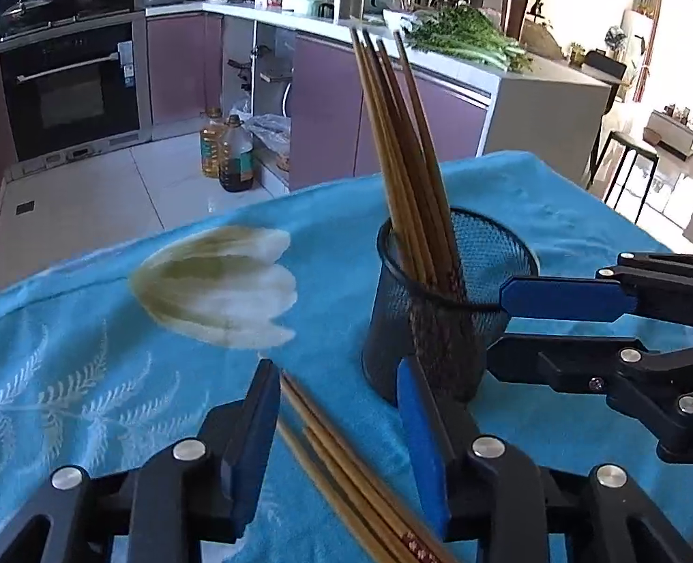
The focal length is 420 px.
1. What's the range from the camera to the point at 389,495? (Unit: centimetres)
20.2 centimetres
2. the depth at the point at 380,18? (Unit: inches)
51.6 inches
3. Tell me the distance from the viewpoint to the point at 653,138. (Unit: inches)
143.6 inches
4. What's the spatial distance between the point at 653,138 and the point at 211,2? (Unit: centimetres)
463.0 centimetres
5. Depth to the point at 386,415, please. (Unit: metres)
0.244 metres
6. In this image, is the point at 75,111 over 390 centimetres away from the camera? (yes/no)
no
